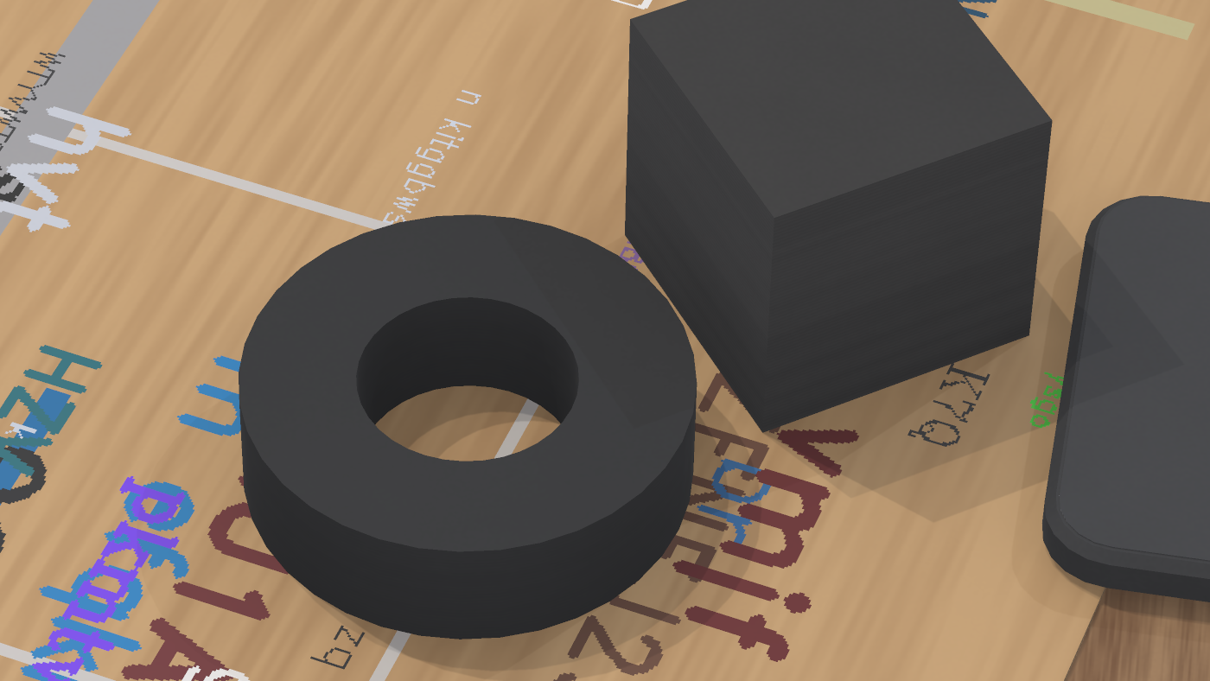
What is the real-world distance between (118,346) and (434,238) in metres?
0.051

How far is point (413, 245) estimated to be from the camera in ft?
2.521

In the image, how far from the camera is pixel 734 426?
77.0 cm

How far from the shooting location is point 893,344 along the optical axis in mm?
769

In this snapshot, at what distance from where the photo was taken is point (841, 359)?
76.6 centimetres

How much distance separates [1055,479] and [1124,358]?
2.6 centimetres

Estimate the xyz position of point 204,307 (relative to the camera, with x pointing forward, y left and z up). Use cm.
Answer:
(78.5, 6.0, 0.5)

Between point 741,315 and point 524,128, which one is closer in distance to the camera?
point 741,315

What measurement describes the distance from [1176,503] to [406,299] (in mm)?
115

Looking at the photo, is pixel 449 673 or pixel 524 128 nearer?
pixel 449 673

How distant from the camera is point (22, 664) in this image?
2.419 feet

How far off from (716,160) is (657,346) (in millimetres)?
29

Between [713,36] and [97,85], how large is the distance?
0.362 feet

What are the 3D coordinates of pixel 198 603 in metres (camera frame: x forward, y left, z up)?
(0.746, 0.058, -0.038)

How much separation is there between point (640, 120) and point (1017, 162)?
58 mm

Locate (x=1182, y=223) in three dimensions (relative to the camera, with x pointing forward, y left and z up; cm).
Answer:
(78.9, -8.7, 1.8)

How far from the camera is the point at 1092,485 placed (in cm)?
75.2

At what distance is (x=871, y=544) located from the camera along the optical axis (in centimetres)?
75.5

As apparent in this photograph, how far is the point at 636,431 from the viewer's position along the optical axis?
2.440ft

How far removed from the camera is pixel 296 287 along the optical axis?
2.500 feet
